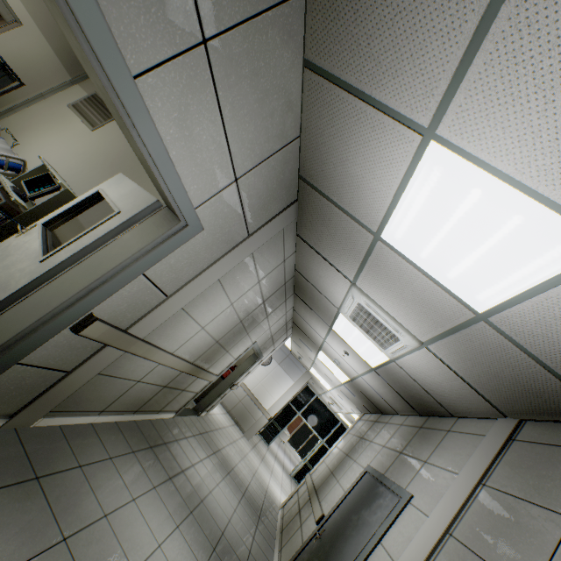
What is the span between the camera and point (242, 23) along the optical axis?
4.75 ft

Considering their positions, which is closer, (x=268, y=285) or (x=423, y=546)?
(x=423, y=546)

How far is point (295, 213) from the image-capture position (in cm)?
325

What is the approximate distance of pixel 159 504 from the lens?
10.6 ft

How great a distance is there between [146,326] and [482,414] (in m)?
3.63

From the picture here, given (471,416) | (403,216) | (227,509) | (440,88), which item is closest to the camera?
(440,88)

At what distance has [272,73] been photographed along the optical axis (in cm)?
178

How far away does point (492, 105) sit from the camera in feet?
4.10

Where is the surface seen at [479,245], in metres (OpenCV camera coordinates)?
(1.24, -0.22, 1.75)

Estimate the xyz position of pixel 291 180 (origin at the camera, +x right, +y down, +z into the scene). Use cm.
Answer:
(11, -99, 277)

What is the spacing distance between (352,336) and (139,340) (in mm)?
3149

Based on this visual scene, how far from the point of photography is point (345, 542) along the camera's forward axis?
3.37 metres

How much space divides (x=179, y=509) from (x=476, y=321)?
3993mm

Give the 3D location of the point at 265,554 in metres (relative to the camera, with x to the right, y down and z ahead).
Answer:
(-0.25, 4.53, 4.64)

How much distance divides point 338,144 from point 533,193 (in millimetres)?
1234

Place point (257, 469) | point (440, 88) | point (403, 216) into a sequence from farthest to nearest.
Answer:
point (257, 469) → point (403, 216) → point (440, 88)

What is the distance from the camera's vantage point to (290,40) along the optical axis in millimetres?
1712

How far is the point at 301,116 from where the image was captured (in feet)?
7.30

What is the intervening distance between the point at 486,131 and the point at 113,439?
448 centimetres

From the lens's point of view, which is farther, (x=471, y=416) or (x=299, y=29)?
(x=471, y=416)

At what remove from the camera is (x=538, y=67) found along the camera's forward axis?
107cm

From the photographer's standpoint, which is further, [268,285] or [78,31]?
[268,285]

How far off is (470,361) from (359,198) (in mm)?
1824
